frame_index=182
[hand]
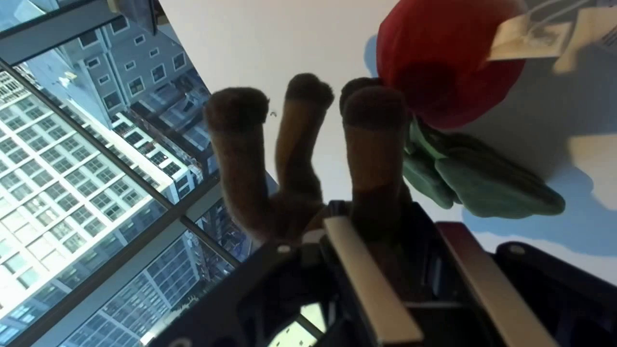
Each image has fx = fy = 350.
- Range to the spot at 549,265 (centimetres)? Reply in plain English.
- As far as I can tell, the spot at 549,265 is 10.0 cm from the camera.
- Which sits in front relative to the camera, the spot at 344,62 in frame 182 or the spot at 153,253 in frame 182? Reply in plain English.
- In the comparison between the spot at 344,62 in frame 182 and the spot at 153,253 in frame 182, the closer to the camera is the spot at 344,62 in frame 182.
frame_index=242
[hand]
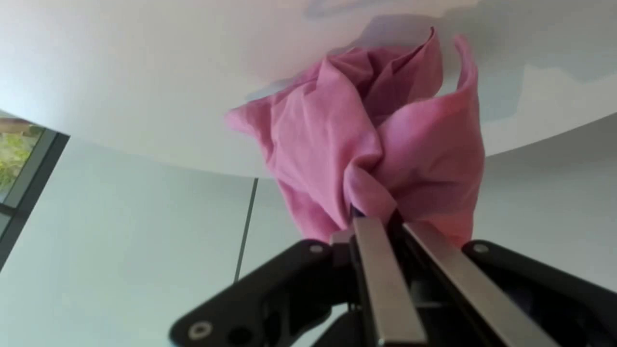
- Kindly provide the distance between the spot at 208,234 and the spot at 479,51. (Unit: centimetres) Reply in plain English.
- Going straight from the spot at 208,234 to the spot at 479,51 covers 78.1 cm.
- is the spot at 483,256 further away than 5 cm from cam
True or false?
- True.
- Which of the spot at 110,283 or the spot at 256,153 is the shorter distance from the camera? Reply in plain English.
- Checking the spot at 110,283 against the spot at 256,153, the one with less depth is the spot at 256,153.
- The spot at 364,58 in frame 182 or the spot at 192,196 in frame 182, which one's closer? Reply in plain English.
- Comparing the spot at 192,196 in frame 182 and the spot at 364,58 in frame 182, the smaller distance from the camera belongs to the spot at 364,58 in frame 182.
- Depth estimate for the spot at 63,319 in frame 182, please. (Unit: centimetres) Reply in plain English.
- Looking through the camera, the spot at 63,319 in frame 182 is about 120.0 cm away.
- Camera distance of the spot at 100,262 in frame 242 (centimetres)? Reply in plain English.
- The depth of the spot at 100,262 in frame 242 is 100.5 cm.
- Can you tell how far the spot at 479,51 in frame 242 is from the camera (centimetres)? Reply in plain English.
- As far as I can tell, the spot at 479,51 in frame 242 is 28.9 cm from the camera.
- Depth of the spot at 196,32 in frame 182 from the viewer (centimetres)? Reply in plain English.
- Seen from the camera, the spot at 196,32 in frame 182 lies at a depth of 37.4 cm.
